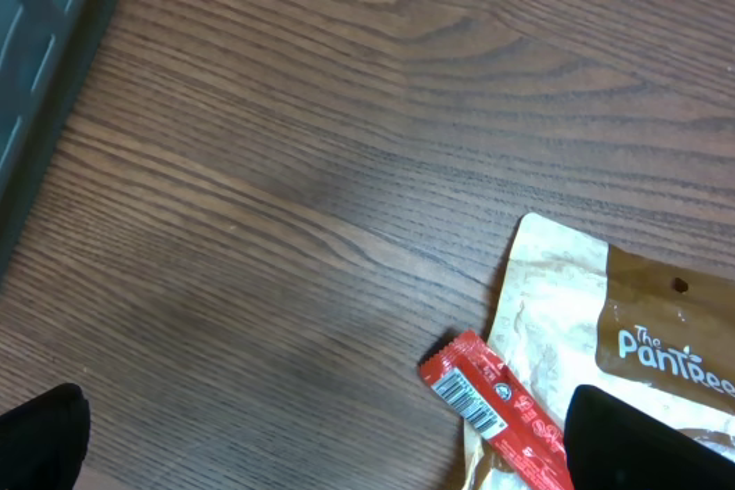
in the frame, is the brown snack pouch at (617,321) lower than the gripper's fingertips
No.
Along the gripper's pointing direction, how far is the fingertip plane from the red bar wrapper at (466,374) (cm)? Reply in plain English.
Around 9.0 cm forward.
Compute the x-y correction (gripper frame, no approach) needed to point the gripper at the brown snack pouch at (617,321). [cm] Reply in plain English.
You'd move 13.6 cm to the right and 4.7 cm down.
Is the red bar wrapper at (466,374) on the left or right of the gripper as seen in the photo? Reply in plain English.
Right, that's it.
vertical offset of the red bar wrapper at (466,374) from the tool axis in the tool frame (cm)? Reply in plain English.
In gripper coordinates, the vertical correction needed to align with the red bar wrapper at (466,374) is 6.9 cm down.
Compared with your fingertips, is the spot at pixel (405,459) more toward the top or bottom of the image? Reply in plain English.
The spot at pixel (405,459) is nearer the bottom of the image than the fingertips.
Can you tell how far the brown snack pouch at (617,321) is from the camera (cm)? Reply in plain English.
Its depth is about 20.5 cm.
